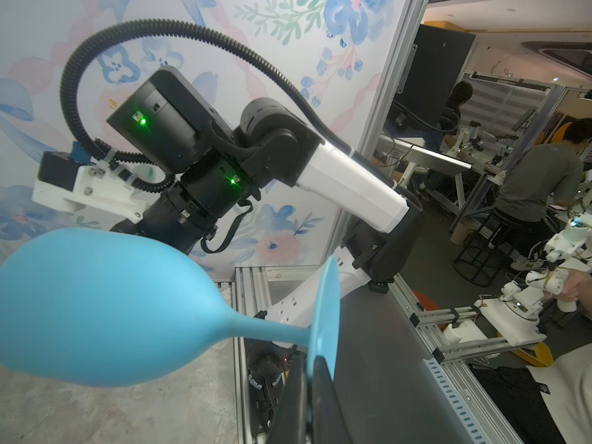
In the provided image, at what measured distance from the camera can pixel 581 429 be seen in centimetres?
58.3

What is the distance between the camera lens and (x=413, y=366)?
60.3 centimetres

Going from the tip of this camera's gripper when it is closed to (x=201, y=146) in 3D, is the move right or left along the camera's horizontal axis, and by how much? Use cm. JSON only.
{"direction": "left", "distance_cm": 9.0}

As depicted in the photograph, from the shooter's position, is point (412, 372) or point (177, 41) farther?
point (412, 372)

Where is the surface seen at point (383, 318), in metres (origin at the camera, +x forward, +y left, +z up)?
(0.703, -0.254, -0.263)

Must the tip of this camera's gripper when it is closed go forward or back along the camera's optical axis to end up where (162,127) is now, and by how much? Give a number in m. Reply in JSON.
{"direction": "forward", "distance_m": 0.121}

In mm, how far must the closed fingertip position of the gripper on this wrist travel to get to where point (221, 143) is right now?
193

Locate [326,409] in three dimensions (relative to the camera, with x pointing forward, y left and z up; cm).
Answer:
(6.6, -0.8, -4.7)

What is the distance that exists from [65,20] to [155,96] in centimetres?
37.2

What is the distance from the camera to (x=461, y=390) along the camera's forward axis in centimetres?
57.5

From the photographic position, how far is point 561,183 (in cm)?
187.4

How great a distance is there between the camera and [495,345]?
703 millimetres

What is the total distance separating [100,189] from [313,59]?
0.443 m

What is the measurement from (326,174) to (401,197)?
0.136 m

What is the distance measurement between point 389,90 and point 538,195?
2.243 metres

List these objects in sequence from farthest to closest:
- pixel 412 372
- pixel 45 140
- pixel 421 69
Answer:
pixel 421 69
pixel 412 372
pixel 45 140

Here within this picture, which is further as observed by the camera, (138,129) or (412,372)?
(412,372)

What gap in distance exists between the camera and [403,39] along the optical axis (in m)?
0.517

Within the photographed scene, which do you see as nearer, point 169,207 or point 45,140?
point 169,207

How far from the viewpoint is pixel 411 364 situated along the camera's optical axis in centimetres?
60.6

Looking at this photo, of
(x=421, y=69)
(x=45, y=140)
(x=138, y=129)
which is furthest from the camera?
(x=421, y=69)

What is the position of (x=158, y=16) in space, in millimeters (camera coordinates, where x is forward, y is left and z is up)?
(426, 224, 315)

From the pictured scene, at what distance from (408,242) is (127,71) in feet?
1.792

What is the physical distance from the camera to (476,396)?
1.868 ft

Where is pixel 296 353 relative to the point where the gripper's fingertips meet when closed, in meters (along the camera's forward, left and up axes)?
(0.412, 0.002, -0.201)

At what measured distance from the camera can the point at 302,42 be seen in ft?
1.603

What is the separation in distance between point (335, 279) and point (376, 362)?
575 mm
